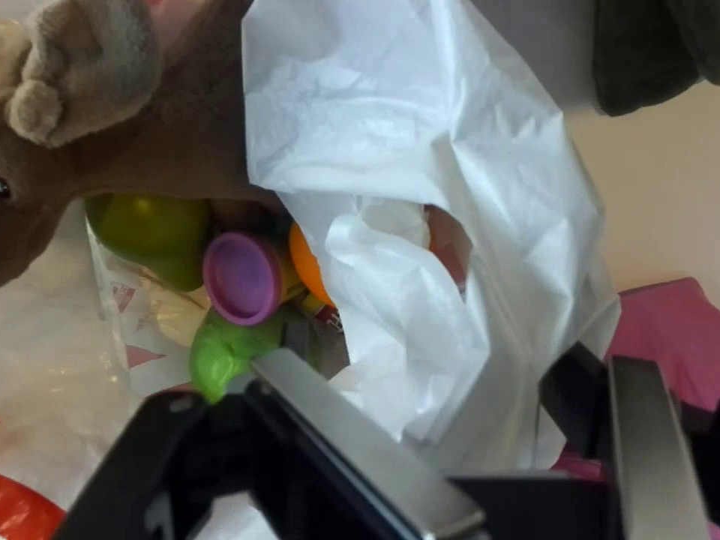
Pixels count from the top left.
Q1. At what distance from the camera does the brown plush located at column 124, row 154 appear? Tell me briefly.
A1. It's about 197 mm away.

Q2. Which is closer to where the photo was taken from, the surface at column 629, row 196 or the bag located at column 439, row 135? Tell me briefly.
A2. The bag located at column 439, row 135, it seems.

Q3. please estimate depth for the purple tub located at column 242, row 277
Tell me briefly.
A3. Close to 288 mm.

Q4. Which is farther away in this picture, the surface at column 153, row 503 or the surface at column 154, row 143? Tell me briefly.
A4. The surface at column 154, row 143 lies farther out.

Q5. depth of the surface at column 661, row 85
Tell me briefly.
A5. Maybe 281 mm.

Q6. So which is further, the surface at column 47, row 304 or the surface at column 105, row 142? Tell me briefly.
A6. That's the surface at column 47, row 304.

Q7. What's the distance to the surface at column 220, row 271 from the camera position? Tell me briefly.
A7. Its depth is about 293 mm.

